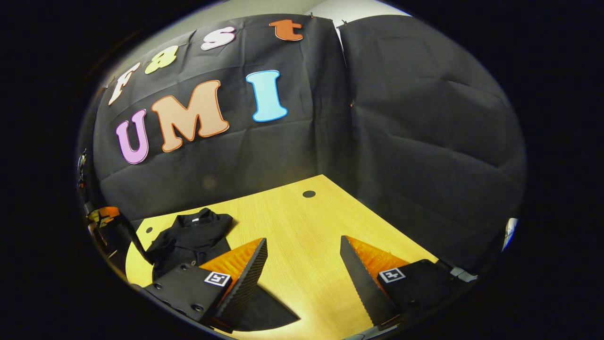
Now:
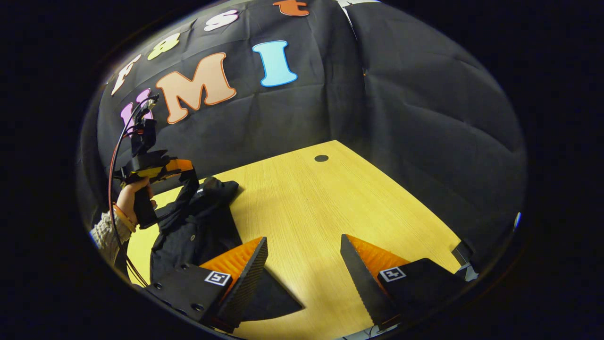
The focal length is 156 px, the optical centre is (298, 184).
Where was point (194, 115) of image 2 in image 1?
[188, 145]
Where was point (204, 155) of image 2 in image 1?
[197, 187]
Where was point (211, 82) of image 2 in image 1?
[205, 113]
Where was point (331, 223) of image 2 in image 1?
[319, 253]
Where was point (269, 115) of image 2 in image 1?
[260, 150]
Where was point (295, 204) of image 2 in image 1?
[286, 238]
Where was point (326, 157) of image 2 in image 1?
[314, 193]
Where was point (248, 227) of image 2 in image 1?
hidden
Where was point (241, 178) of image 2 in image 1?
[234, 211]
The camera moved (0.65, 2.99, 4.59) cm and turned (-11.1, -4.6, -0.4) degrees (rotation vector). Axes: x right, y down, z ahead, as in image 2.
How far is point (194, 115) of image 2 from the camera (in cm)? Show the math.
Match in image 1: (188, 145)
Lens distortion: too large to triangulate
Depth by eye ~ 48.8 cm
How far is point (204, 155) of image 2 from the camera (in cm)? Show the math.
Match in image 1: (197, 187)
Lens distortion: too large to triangulate
Depth by eye ~ 59.9 cm
